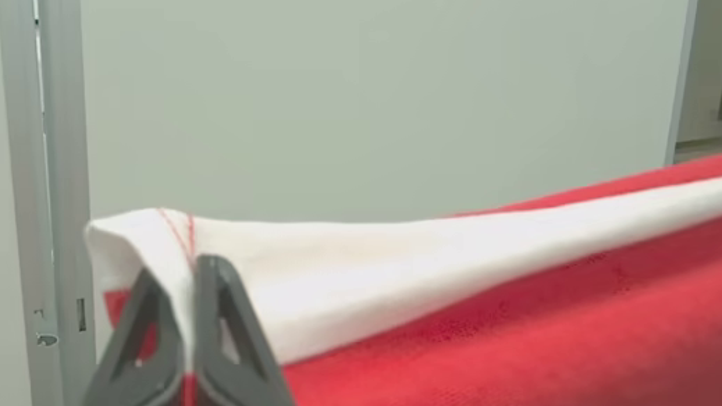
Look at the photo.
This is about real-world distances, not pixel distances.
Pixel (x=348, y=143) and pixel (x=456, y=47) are 0.193 m apart.
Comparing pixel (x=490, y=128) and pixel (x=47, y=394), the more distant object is pixel (x=490, y=128).
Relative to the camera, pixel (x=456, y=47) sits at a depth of 0.898 m.
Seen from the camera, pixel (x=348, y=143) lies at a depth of 0.812 m.
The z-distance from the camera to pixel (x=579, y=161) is 1.106 m.
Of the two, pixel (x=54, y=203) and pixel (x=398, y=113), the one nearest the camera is pixel (x=54, y=203).
